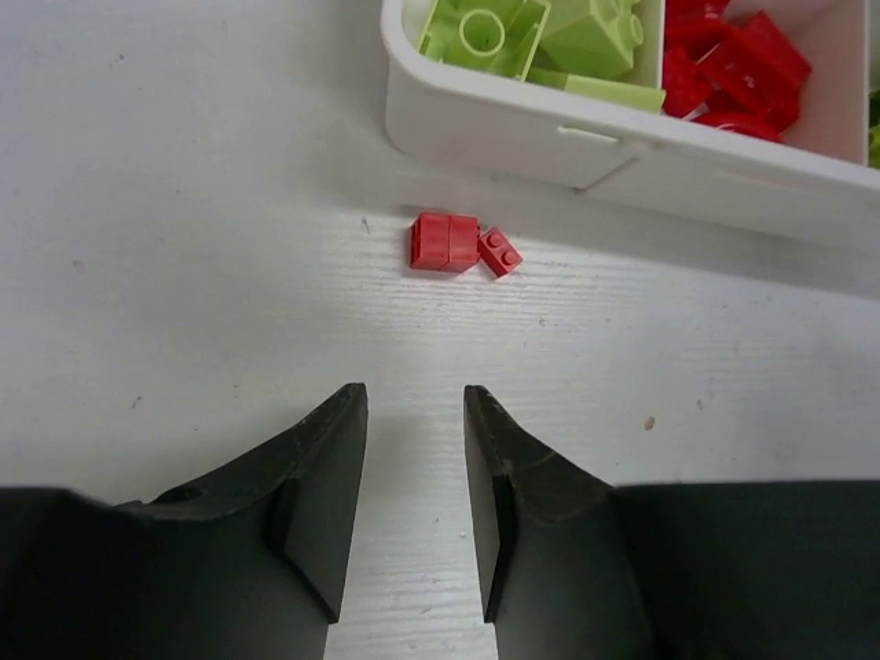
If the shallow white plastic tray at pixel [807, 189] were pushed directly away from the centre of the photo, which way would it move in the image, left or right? Right
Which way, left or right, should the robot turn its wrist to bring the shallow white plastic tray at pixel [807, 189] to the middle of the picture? Right
